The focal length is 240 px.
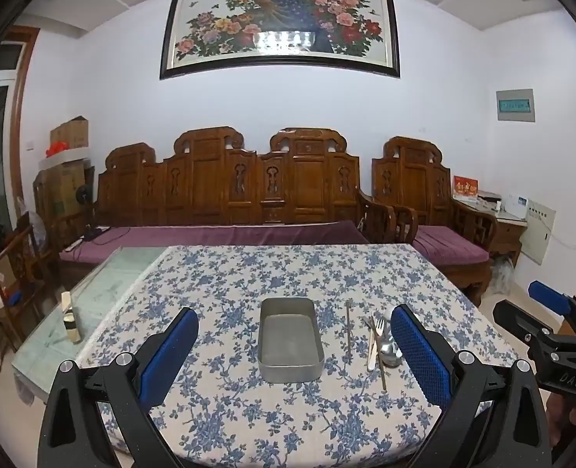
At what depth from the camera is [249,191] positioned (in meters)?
1.58

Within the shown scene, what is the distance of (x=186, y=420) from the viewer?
0.931 feet

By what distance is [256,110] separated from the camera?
58.54 inches

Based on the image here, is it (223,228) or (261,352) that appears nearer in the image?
(261,352)

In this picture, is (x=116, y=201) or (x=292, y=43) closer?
(x=292, y=43)

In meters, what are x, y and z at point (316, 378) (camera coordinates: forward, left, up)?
(0.385, -0.051, -0.269)

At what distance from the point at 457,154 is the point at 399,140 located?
0.58m

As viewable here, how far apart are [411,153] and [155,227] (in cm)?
196.3

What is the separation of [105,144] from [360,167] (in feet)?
6.96

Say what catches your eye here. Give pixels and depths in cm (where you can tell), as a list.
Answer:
- carved wooden sofa (233, 179): 156.8 cm
- blue-flowered tablecloth (256, 280): 72.8 cm
- small bottle (71, 322)

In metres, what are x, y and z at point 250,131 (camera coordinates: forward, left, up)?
(1.534, 0.263, 0.711)

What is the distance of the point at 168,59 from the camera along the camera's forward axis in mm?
1297

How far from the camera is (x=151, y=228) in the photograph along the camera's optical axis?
1545 millimetres

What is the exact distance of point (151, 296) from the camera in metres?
0.62

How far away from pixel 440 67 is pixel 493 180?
43.64 inches

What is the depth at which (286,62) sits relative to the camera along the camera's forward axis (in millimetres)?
1367

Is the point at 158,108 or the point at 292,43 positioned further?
the point at 158,108

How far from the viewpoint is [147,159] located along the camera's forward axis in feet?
5.03
